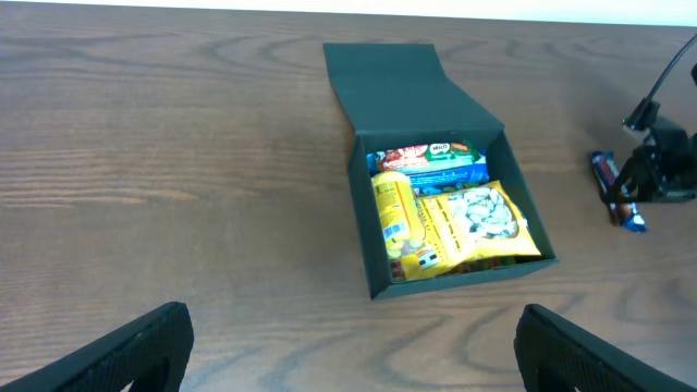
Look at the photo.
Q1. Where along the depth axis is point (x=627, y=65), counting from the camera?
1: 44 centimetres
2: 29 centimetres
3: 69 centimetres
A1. 3

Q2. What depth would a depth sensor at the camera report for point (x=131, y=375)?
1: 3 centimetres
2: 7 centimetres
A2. 2

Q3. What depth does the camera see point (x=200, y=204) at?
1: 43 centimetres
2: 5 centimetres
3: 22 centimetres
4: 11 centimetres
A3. 1

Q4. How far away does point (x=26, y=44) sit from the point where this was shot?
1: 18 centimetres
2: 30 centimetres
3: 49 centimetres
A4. 3

